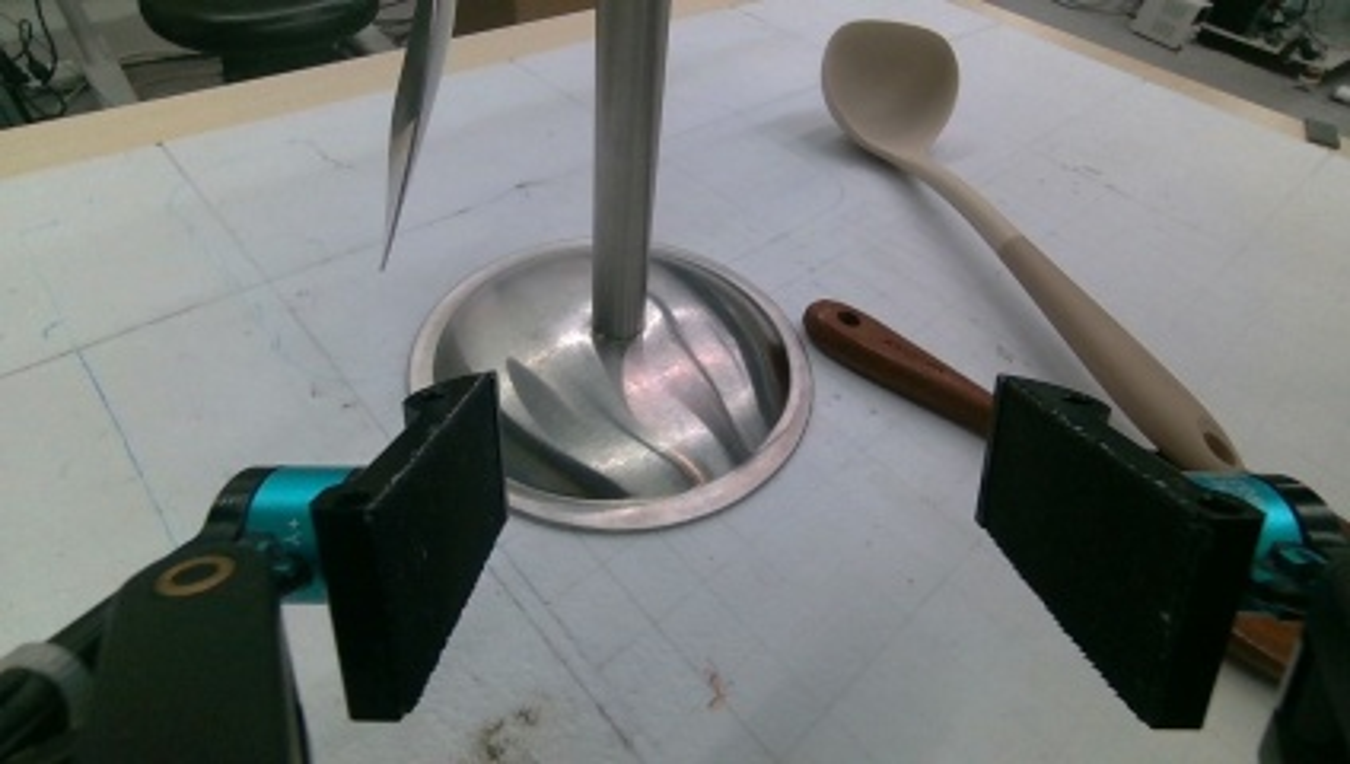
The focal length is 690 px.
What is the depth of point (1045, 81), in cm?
50.0
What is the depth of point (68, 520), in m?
0.198
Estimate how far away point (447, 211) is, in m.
0.318
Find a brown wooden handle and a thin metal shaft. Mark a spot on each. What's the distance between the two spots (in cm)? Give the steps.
Brown wooden handle: at (845, 332), depth ≈ 26.7 cm
Thin metal shaft: at (622, 33), depth ≈ 17.1 cm
Gap in the image plane ≈ 10.4 cm
Depth gap = 26.7 - 17.1 = 9.6 cm
Total distance = √(gap in the image plane² + depth gap²) = √(10.4² + 9.6²) = 14.2 cm
